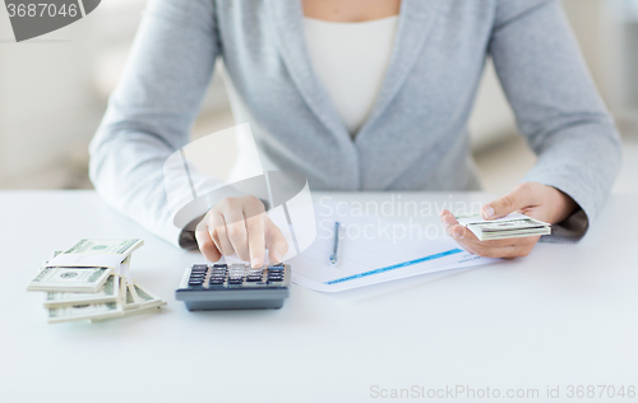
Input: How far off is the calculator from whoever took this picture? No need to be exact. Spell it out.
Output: seventy-nine centimetres
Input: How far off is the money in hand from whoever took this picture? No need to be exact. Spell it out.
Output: eighty-seven centimetres
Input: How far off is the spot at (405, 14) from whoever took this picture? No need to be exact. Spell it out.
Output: one hundred twenty-two centimetres
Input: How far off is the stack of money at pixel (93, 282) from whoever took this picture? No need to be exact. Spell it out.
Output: seventy-eight centimetres
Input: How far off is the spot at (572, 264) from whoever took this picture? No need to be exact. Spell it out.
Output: ninety-two centimetres
